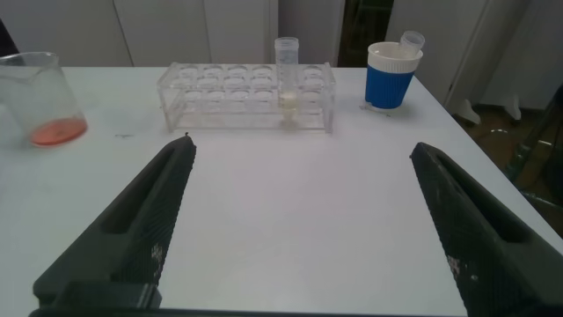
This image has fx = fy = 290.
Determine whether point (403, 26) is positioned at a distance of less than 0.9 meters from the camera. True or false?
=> false
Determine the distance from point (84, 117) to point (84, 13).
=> 1.113 meters
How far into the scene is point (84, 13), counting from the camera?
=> 1.203 meters
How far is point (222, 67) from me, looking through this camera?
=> 0.428 meters
